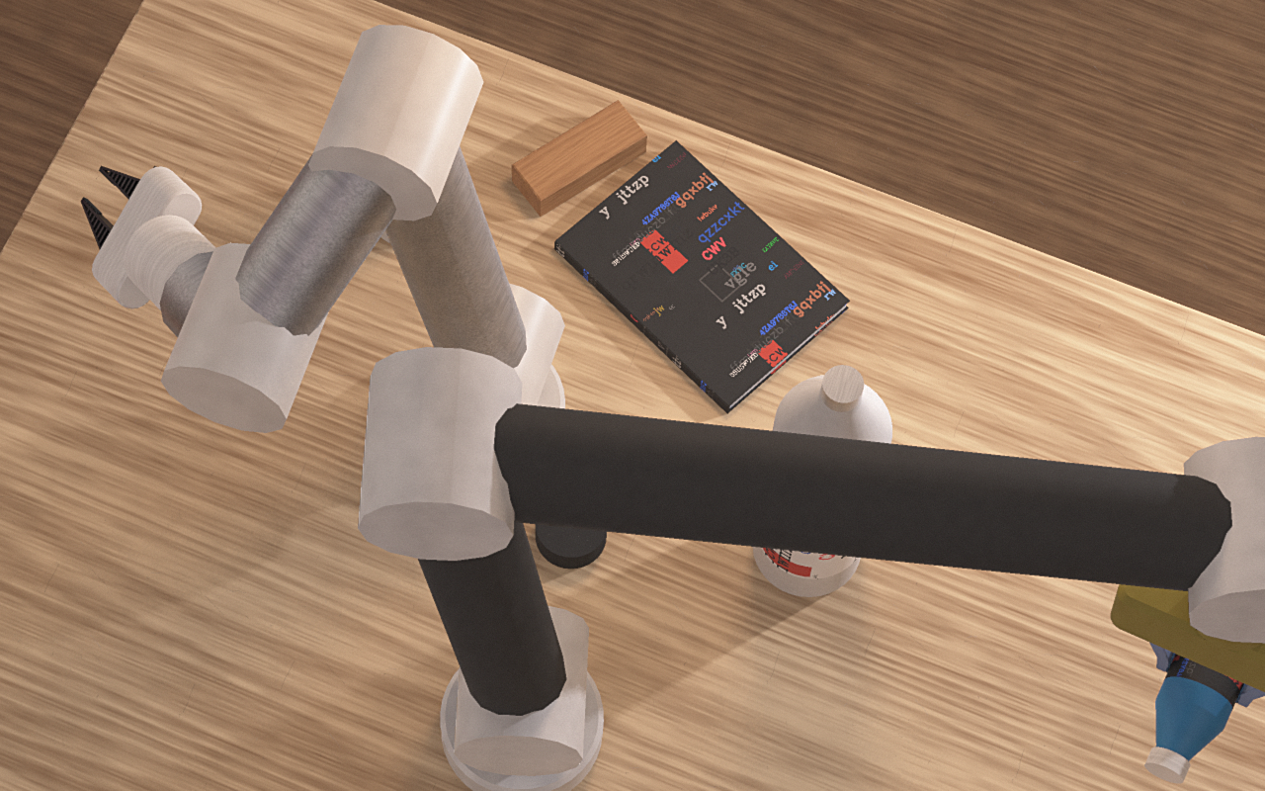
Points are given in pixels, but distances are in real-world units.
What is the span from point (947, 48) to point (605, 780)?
138.2 centimetres

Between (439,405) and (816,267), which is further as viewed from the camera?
(816,267)

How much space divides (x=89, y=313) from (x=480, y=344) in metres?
0.40

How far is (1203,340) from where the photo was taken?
8.603ft

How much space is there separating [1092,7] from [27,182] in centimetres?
122.2

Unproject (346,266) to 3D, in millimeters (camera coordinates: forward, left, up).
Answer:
(2172, 198, 89)

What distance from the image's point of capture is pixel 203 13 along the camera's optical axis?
272.2 cm

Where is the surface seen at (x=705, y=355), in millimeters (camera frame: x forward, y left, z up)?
(2586, -60, 33)

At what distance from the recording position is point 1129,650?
2.50 m

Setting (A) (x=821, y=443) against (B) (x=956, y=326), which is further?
(B) (x=956, y=326)

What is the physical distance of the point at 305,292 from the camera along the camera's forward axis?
216.8 centimetres

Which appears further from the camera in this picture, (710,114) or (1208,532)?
(710,114)

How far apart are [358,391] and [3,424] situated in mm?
288

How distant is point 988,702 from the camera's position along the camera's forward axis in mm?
2483

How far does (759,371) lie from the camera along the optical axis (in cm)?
258.1

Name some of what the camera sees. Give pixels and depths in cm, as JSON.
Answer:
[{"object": "block", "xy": [579, 158], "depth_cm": 264.0}]

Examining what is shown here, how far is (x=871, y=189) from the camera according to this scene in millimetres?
2672

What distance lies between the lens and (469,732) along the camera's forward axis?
7.639 ft
